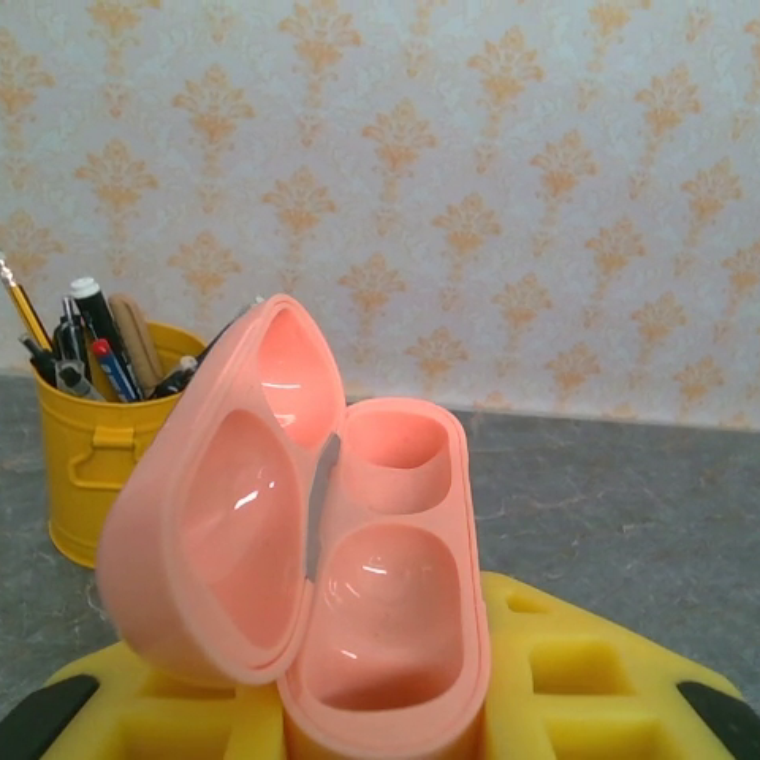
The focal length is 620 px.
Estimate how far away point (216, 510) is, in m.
0.06
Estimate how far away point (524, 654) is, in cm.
6.5
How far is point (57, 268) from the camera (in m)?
0.51
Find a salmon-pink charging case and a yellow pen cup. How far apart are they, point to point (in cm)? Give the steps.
Salmon-pink charging case: pixel (287, 542), depth ≈ 7.0 cm
Yellow pen cup: pixel (94, 439), depth ≈ 30.2 cm
Difference across the image ≈ 12.8 cm
Depth difference = 30.2 − 7.0 = 23.2 cm
Straight-line distance = √(difference across the image² + depth difference²) = √(12.8² + 23.2²) = 26.5 cm
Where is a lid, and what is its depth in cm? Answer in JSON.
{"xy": [206, 554], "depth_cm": 6.0}
